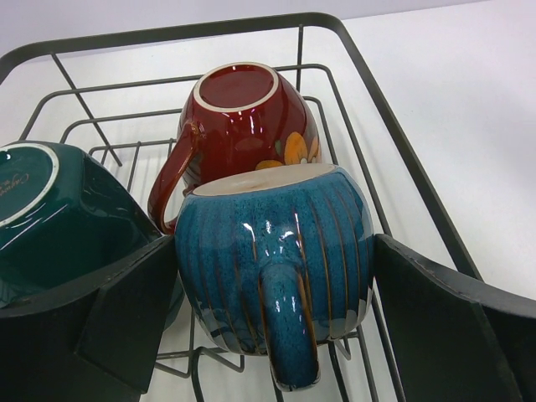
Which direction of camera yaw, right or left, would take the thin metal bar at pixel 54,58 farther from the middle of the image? Right.
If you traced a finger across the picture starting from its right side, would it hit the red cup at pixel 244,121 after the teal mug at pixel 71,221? No.
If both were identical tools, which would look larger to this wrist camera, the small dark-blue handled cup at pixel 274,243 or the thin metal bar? The small dark-blue handled cup.
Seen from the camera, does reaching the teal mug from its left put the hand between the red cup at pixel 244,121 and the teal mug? No.
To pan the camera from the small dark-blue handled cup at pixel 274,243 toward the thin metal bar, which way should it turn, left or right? Left.
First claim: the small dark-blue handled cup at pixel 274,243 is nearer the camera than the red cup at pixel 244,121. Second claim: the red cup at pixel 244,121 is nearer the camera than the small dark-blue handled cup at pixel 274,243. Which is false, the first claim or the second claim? The second claim.
